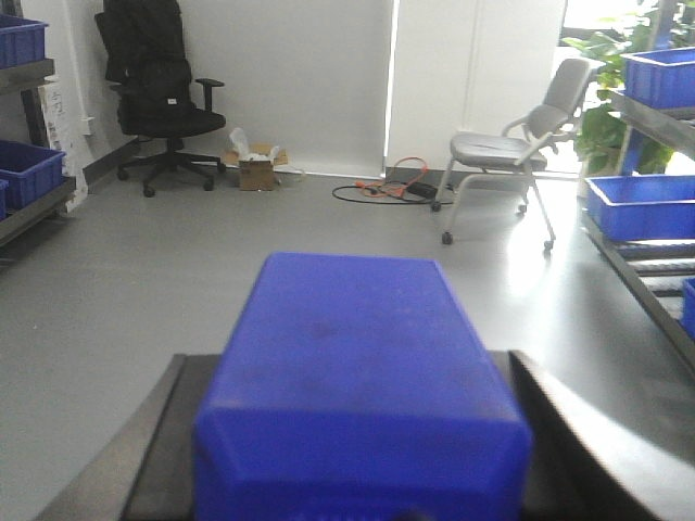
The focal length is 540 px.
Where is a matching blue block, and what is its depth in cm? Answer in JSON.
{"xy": [353, 359], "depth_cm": 8.3}
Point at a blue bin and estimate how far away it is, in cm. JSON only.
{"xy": [643, 207], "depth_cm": 187.7}
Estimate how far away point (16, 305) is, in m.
1.98
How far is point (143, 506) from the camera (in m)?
0.07
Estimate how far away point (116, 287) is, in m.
2.10
